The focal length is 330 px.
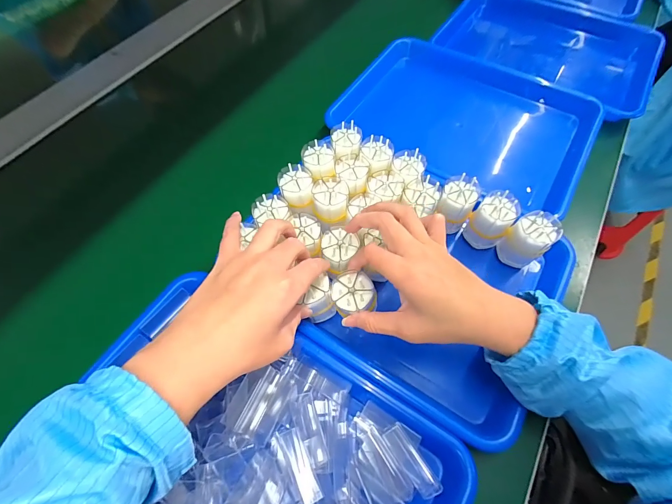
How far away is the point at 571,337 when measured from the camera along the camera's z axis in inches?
9.27

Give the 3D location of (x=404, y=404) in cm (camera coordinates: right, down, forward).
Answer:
(6.3, 14.1, 30.2)

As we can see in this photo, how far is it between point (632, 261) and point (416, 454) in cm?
129.4

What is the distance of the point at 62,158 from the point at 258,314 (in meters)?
1.379

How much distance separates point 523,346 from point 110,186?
1567 mm

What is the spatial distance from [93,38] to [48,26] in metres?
0.115

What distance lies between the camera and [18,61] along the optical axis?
87.8 centimetres

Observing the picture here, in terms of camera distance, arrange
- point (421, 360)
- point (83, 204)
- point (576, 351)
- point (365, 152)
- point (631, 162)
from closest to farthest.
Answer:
point (576, 351) < point (421, 360) < point (365, 152) < point (631, 162) < point (83, 204)

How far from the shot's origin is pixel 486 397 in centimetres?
31.0

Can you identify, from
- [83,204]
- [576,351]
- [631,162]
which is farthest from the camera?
[83,204]

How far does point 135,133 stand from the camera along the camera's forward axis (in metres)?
1.350

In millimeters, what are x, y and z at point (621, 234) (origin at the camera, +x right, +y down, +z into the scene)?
(980, -60, 1122)

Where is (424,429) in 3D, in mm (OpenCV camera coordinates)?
(77, 155, 285)

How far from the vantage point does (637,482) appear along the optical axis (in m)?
0.246

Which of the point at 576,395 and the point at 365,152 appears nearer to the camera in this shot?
the point at 576,395

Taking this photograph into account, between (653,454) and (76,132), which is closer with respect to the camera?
(653,454)

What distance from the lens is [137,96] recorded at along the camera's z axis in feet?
4.247

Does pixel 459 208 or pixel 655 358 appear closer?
pixel 655 358

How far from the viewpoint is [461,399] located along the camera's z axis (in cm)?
31.3

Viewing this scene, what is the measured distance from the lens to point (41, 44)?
0.992 metres

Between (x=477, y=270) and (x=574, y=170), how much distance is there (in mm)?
183

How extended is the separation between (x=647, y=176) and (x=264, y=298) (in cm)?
110.8

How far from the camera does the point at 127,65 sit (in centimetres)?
61.0
